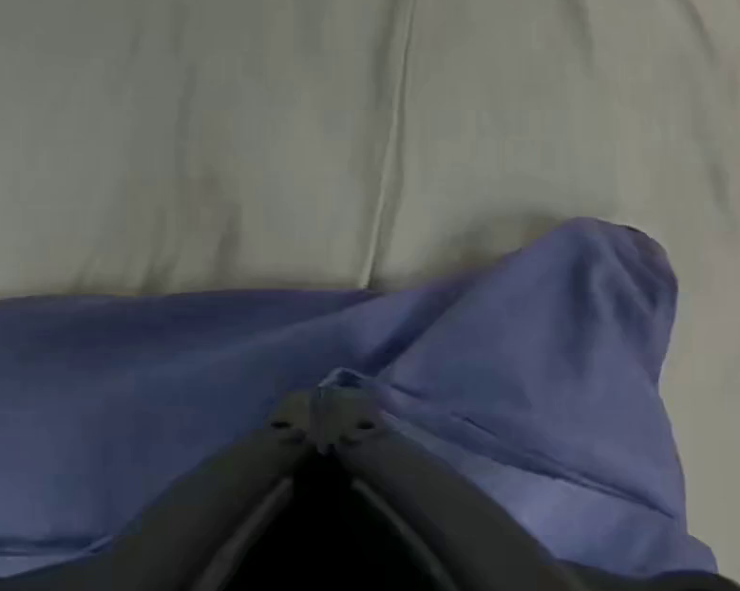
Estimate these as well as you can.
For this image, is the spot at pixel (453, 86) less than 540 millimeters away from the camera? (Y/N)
Y
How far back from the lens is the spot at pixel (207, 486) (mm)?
78 millimeters
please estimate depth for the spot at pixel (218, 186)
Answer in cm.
21.5 centimeters
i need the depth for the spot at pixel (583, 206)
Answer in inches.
8.4 inches
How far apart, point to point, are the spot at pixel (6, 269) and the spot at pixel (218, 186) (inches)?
4.1 inches
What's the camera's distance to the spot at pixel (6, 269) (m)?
0.202 meters
